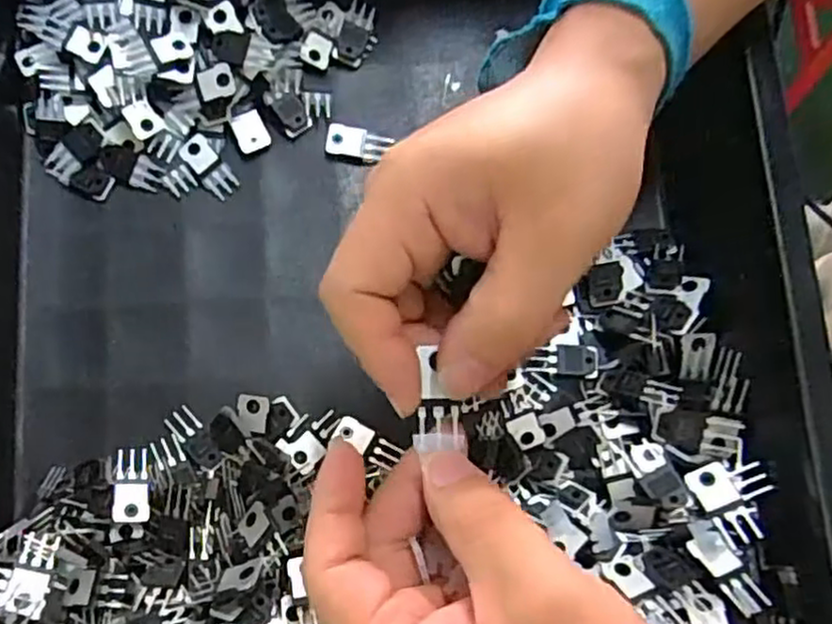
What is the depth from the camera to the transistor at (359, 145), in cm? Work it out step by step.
Edge pixels: (327, 126), (391, 149)
Real span across the view: about 3.5 cm
Apparent span = sqrt((391 - 327)^2 + (149 - 126)^2) = 68 px
Focal length: about 710 px
Distance = focal length * real span / apparent span = 710 * 3.5 / 68 = 36.5 cm
